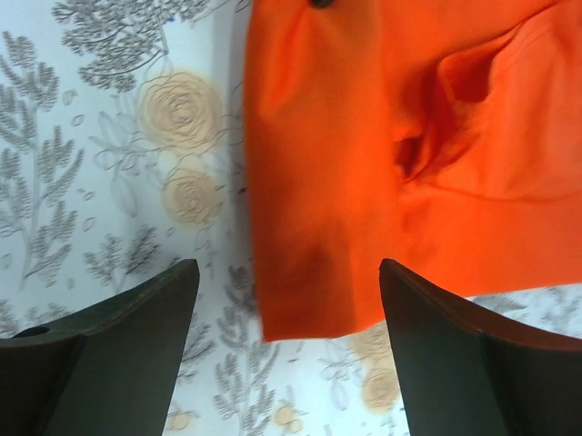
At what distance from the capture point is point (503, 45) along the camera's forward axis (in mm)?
217

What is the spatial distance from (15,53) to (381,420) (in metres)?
0.284

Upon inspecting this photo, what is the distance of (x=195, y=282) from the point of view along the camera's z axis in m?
0.146

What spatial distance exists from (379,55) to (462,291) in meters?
0.160

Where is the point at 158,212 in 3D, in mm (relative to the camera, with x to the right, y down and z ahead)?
(-66, -5, 177)

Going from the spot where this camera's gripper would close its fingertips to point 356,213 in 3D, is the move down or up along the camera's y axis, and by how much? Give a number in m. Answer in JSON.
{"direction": "up", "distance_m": 0.023}

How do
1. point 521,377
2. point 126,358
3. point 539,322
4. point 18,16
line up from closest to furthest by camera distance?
1. point 521,377
2. point 126,358
3. point 18,16
4. point 539,322

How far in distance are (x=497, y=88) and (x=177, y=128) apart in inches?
7.52

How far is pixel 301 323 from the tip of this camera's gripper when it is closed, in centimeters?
4.4

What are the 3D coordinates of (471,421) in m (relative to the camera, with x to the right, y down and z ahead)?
(0.038, 0.043, 0.075)

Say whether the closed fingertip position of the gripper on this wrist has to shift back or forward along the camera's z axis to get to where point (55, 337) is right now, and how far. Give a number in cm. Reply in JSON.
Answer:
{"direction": "back", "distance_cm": 8.1}

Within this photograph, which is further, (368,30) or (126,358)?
(368,30)

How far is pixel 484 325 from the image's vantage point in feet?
0.268

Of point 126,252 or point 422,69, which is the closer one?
point 126,252

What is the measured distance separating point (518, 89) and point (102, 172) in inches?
9.91

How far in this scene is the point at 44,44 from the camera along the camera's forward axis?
0.154 m

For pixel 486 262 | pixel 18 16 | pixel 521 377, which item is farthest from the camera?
pixel 486 262

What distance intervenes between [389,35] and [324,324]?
16.1 cm

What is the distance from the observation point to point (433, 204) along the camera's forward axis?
22.2cm

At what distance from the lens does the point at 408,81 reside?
207 millimetres

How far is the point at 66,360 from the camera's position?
0.064 m

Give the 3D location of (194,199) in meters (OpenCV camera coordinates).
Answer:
(-0.049, -0.012, 0.182)

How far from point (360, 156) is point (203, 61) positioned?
9.2 centimetres

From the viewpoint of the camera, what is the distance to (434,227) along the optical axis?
0.224 metres

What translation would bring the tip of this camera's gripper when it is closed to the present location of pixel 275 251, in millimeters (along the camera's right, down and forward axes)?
(-7, -5, 25)

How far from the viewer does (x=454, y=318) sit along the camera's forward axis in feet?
0.284
